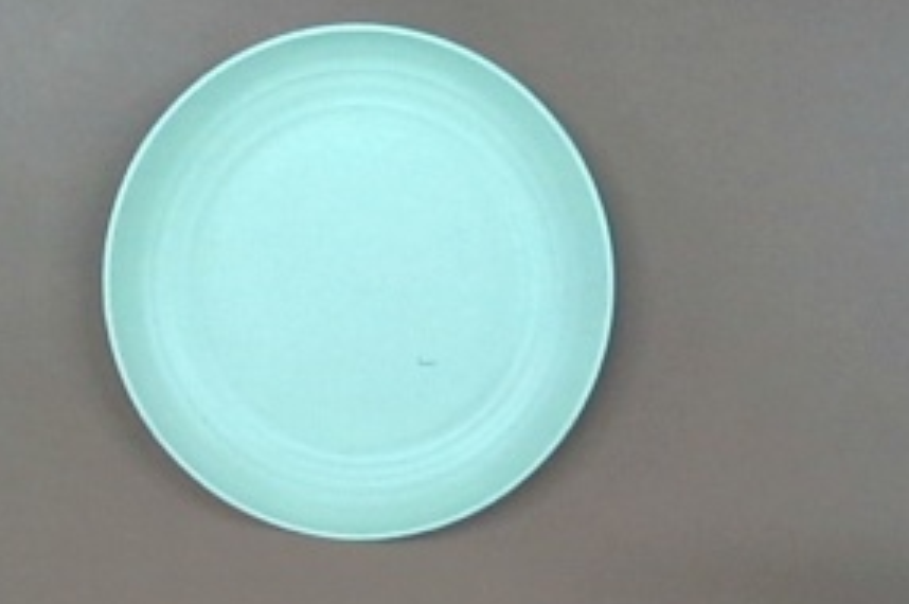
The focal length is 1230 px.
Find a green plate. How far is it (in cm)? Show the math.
Position in the image: (357, 281)
Opposite edges: (176, 100), (542, 466)
Size in pixels = sqrt((542 - 176)^2 + (466 - 100)^2) = 518 px
Actual size ≈ 22.8 cm
Depth = focal length * actual size / size in pixels = 1230 * 22.8 / 518 = 54.1 cm
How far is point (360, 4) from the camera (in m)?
0.543
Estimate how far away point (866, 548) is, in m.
0.585
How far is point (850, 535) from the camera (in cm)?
58.4
